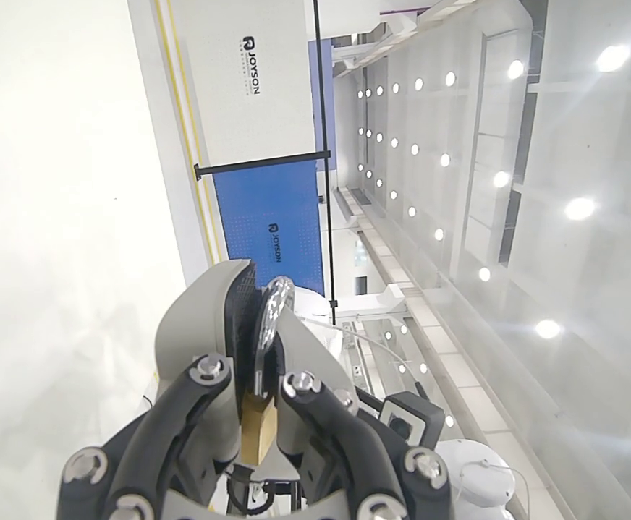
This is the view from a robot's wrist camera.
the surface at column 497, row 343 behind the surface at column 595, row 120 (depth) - 1.83 meters.
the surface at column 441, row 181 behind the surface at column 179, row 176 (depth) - 8.33 meters.
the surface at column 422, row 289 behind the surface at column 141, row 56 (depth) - 9.14 meters.
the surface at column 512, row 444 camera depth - 8.07 meters.
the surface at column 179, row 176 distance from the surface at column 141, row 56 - 0.84 meters.
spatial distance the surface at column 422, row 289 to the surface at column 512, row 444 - 4.78 meters.
